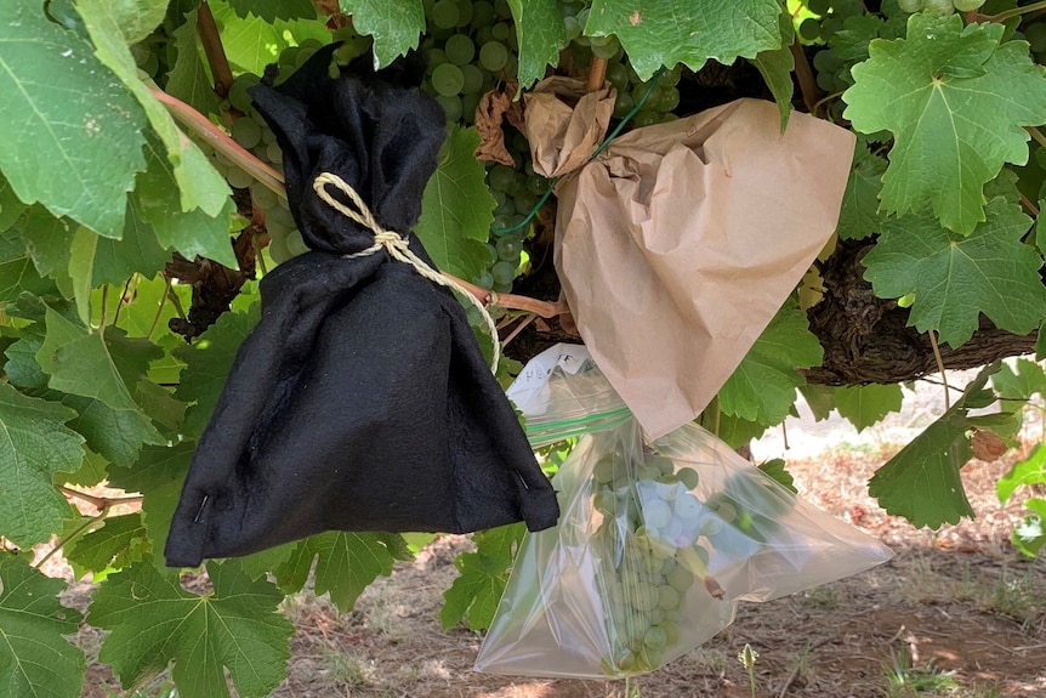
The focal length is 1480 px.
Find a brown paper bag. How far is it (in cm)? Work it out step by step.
Position in the image: (691, 243)
Endpoints: (603, 372), (792, 114)
Apparent size = sqrt((792 - 603)^2 + (372 - 114)^2) = 320 px
Actual size ≈ 19.9 cm
Depth = focal length * actual size / apparent size = 1480 * 19.9 / 320 = 92.0 cm
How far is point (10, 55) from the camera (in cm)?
65.3
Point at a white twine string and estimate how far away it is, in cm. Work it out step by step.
Position in the image: (397, 248)
Endpoints: (317, 177), (499, 342)
Apparent size = sqrt((499 - 317)^2 + (342 - 177)^2) = 246 px
Actual size ≈ 12.8 cm
Depth = focal length * actual size / apparent size = 1480 * 12.8 / 246 = 77.0 cm
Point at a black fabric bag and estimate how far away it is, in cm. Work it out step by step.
Position in the image: (354, 356)
Endpoints: (351, 527), (365, 75)
Apparent size = sqrt((365 - 351)^2 + (527 - 75)^2) = 452 px
Actual size ≈ 23.4 cm
Depth = focal length * actual size / apparent size = 1480 * 23.4 / 452 = 76.6 cm
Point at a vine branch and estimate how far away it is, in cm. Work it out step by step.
Position in the image: (279, 189)
Endpoints: (152, 91), (549, 317)
Apparent size = sqrt((549 - 152)^2 + (317 - 91)^2) = 457 px
Actual size ≈ 23.5 cm
Depth = focal length * actual size / apparent size = 1480 * 23.5 / 457 = 76.1 cm
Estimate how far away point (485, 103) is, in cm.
94.6
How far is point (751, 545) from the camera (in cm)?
108.0
